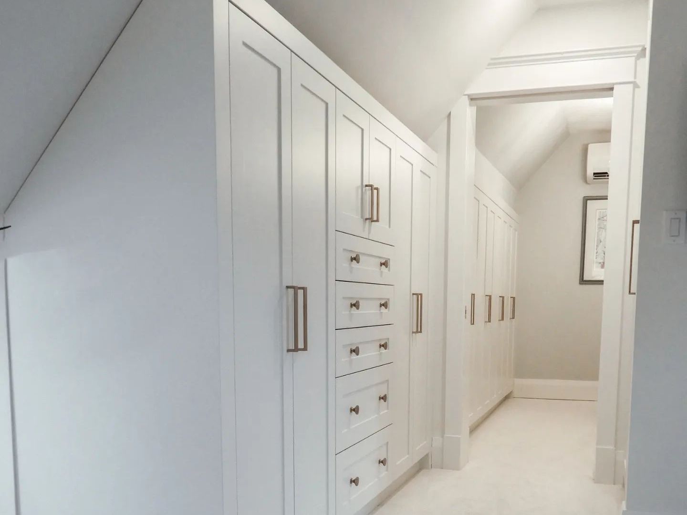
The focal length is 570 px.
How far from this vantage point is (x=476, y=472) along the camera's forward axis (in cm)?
326

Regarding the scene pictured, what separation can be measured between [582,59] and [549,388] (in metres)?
3.76

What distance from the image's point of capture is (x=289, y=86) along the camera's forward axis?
177 centimetres

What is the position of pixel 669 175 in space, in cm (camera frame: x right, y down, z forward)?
(121, -30, 212)

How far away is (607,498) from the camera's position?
2895mm

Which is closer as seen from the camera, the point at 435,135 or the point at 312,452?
the point at 312,452

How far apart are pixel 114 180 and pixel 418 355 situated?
6.68 ft

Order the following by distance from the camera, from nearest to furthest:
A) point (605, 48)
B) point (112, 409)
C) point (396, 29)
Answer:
point (112, 409) < point (396, 29) < point (605, 48)

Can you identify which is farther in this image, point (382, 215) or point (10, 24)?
point (382, 215)

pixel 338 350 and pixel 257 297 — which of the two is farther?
pixel 338 350

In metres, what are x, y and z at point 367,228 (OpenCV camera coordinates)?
(0.10, -0.12, 2.40)

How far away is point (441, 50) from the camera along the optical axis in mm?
2846

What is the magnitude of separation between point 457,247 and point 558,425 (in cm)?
216

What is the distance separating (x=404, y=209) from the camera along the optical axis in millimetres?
2865

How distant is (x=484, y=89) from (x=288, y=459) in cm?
249

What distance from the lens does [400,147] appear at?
2.80 meters

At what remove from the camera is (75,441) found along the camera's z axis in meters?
1.53

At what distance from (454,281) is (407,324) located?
0.56m

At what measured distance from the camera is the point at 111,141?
4.88 ft

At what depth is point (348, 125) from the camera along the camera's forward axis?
87.1 inches

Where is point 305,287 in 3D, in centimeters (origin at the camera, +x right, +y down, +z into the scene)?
(-12, 10, 180)

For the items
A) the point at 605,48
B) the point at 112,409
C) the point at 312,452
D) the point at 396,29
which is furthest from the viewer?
the point at 605,48

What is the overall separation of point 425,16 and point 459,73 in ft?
2.30
